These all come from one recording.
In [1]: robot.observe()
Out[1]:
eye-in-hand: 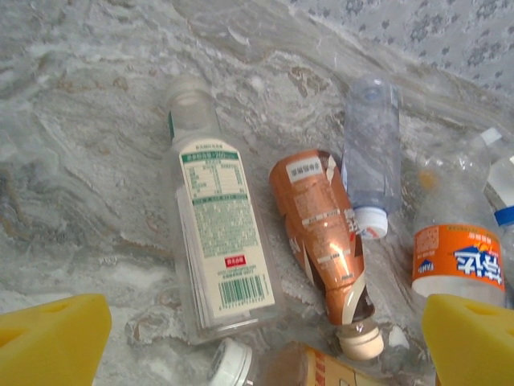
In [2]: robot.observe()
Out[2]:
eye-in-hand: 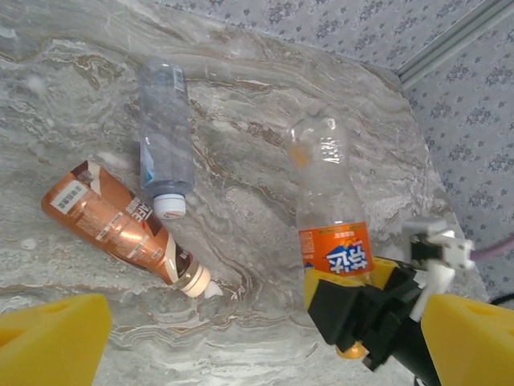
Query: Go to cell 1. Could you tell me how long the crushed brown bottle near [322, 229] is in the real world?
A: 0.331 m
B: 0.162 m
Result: B
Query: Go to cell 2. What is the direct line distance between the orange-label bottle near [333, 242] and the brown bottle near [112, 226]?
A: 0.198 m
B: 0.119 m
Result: A
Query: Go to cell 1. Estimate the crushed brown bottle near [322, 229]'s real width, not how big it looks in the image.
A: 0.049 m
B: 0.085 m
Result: A
